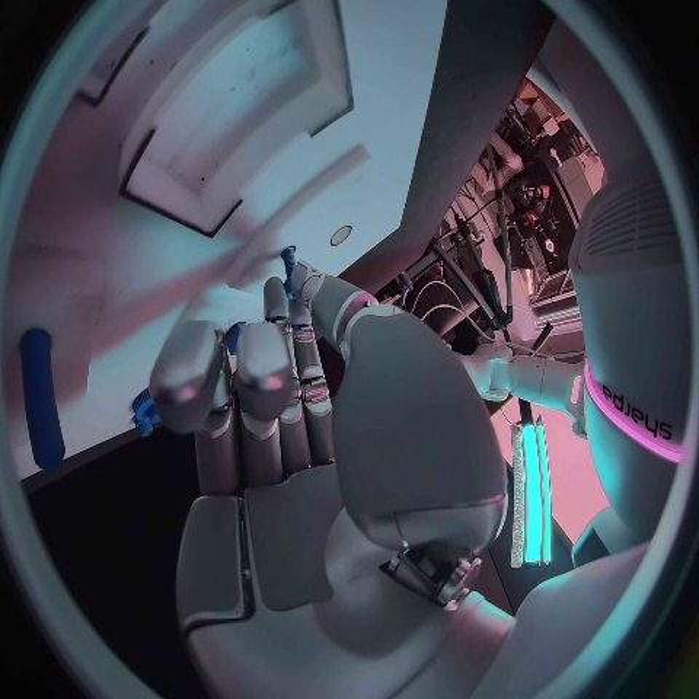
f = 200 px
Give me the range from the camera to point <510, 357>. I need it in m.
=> 0.399 m.
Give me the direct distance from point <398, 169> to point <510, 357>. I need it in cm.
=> 48.9 cm.
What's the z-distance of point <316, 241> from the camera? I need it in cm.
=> 14.3 cm.
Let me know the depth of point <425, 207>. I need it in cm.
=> 24.4 cm.
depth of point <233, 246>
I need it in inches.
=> 3.8 in.
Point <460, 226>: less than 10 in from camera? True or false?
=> False.
